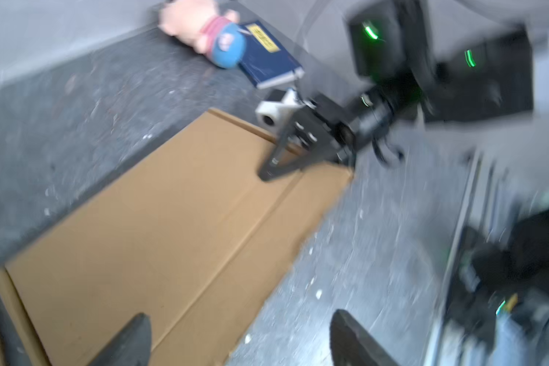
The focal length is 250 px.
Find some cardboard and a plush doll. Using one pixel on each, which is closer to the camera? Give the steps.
Cardboard: pixel (180, 247), depth ~ 23.1 cm
Plush doll: pixel (190, 18), depth ~ 45.9 cm
Compare the depths: 23.1 < 45.9
Closer: cardboard
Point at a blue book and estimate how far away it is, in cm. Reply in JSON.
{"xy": [271, 67], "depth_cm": 54.3}
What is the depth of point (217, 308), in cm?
19.6
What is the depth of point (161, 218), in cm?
25.3
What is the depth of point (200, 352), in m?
0.179
